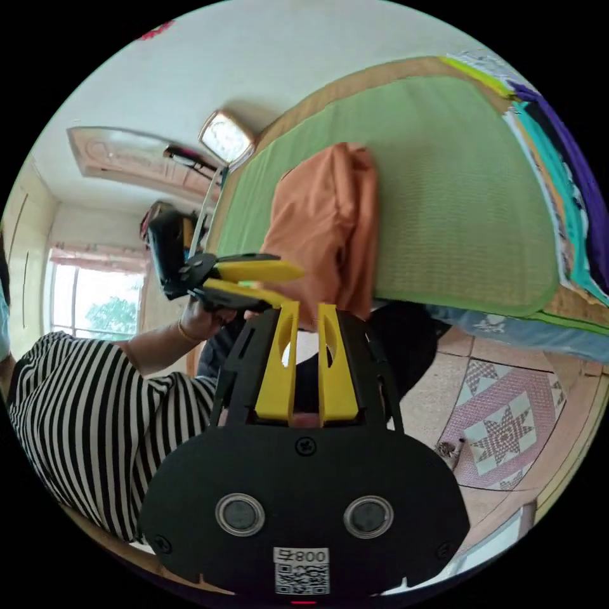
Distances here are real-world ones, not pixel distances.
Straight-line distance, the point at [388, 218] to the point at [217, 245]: 890 mm.
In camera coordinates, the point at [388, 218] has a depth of 276 mm.
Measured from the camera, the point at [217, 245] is 872 mm away.
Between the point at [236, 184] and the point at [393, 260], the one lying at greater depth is the point at [236, 184].
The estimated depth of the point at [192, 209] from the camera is 1810 mm.
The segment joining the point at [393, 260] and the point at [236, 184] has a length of 1004 mm.
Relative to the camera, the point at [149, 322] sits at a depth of 2174 mm.
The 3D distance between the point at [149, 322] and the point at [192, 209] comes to 1859 mm.
